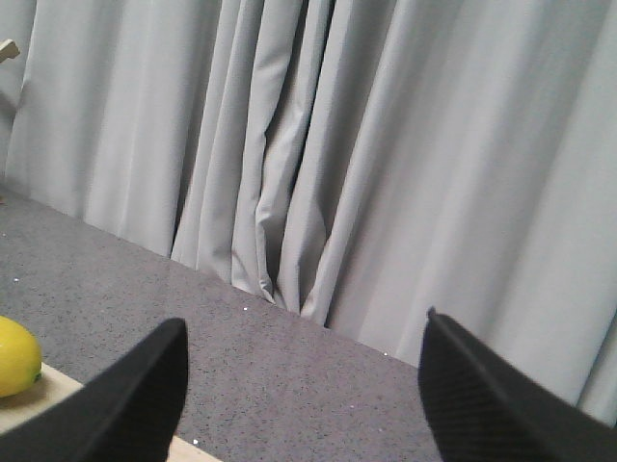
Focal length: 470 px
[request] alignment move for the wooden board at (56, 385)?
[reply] Slide 23.0 centimetres left and 22.3 centimetres down.
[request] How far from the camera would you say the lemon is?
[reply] About 39.1 centimetres.
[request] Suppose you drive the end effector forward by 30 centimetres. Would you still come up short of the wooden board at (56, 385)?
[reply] no
